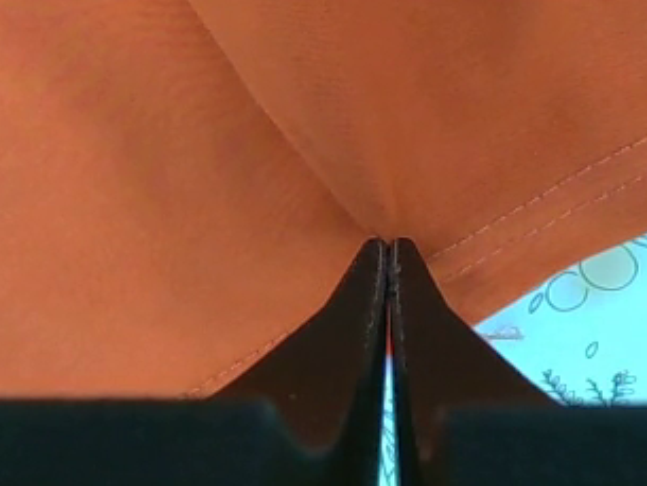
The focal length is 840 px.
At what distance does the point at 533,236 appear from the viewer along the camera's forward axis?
0.151 meters

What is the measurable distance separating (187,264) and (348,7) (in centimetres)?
6.1

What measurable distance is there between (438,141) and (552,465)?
11.8 cm

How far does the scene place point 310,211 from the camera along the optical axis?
0.519 feet

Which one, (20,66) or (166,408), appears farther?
(20,66)

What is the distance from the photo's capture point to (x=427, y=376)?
0.284 ft

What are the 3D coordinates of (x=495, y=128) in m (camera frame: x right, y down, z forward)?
(0.030, -0.020, 0.145)

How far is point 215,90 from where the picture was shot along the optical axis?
5.73 inches

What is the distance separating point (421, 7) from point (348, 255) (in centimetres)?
5.1

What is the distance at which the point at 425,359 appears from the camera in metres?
0.092

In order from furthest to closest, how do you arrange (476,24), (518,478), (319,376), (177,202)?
1. (177,202)
2. (476,24)
3. (319,376)
4. (518,478)

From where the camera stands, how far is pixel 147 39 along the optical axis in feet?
0.461

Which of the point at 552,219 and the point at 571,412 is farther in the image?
the point at 552,219

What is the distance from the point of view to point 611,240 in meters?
0.149

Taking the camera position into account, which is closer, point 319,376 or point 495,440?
point 495,440

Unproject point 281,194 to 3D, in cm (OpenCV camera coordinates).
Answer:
(-0.8, -0.9, 15.7)

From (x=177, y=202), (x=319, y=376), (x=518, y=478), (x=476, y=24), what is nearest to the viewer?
(x=518, y=478)

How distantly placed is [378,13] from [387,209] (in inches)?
1.44

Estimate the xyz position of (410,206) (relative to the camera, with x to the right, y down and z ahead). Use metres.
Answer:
(0.016, -0.007, 0.153)

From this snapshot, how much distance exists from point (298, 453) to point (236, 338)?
13.3cm

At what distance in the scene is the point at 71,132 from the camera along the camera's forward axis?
151 millimetres

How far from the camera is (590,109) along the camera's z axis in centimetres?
14.0

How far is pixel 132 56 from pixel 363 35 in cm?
4.0
